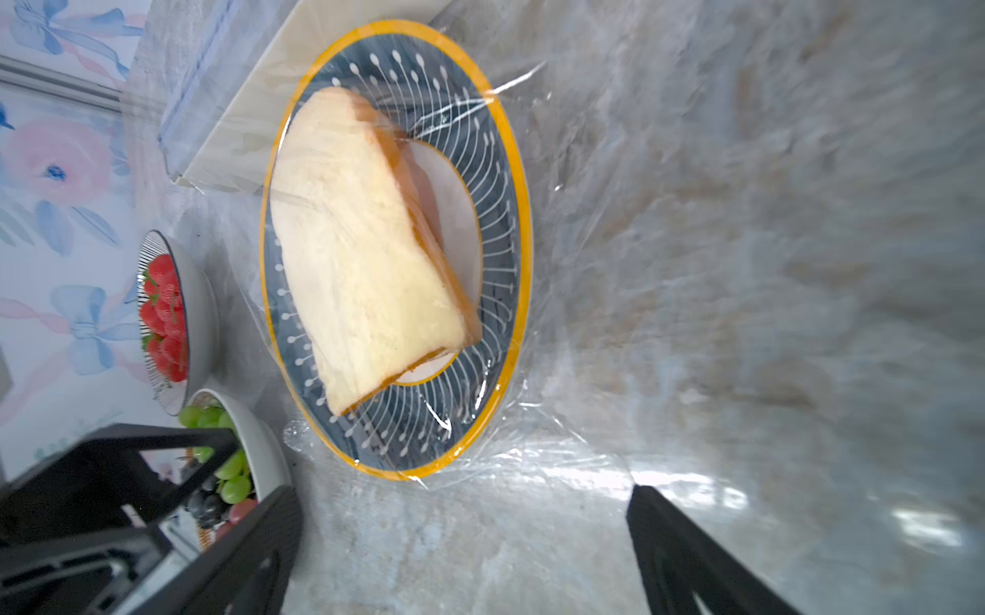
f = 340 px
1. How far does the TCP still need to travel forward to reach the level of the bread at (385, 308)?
Close to 8.6 cm.
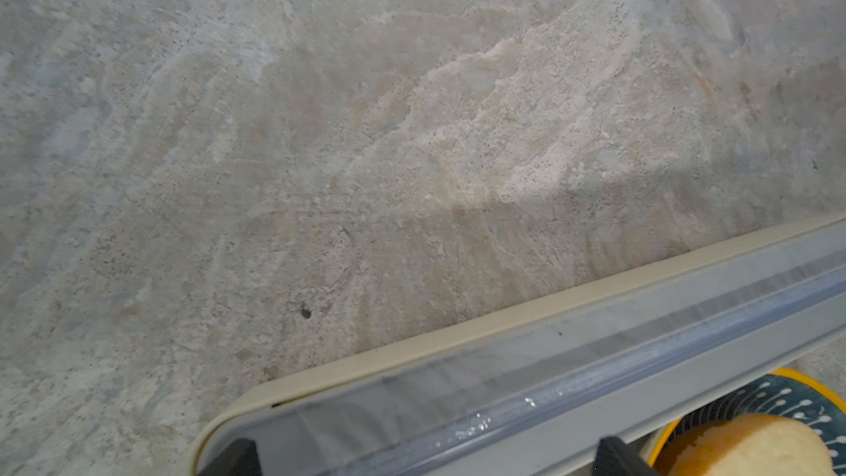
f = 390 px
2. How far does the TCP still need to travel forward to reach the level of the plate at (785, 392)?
Close to 9.0 cm.
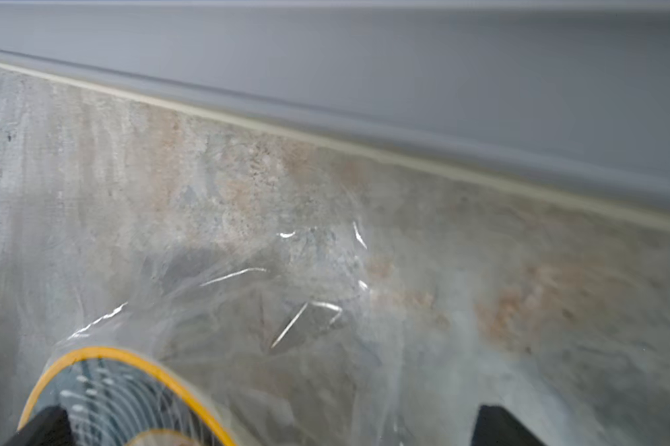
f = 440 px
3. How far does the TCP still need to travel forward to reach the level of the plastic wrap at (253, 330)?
Close to 6.2 cm.
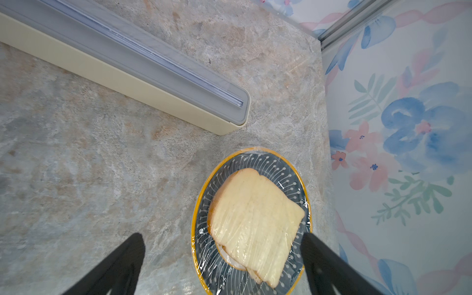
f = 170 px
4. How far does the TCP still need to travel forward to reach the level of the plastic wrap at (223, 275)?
Close to 6.8 cm.
